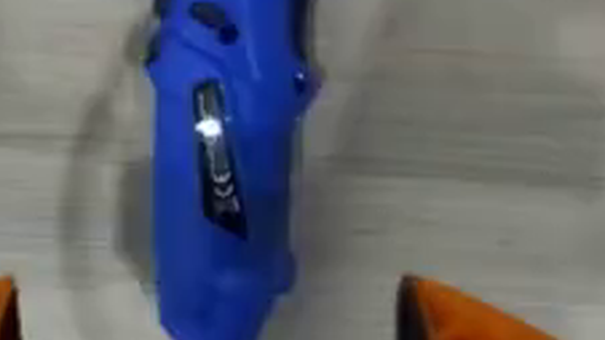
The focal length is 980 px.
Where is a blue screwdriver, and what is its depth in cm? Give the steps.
Pixel: (223, 57)
Opposite edges: (151, 104), (309, 104)
Apparent size = 309 - 151 = 158 px
True size ≈ 5.1 cm
Distance from the camera = focal length × true size / apparent size = 980 × 5.1 / 158 = 31.6 cm
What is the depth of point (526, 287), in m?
0.357
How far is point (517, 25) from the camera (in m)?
0.336
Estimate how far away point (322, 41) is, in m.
0.342
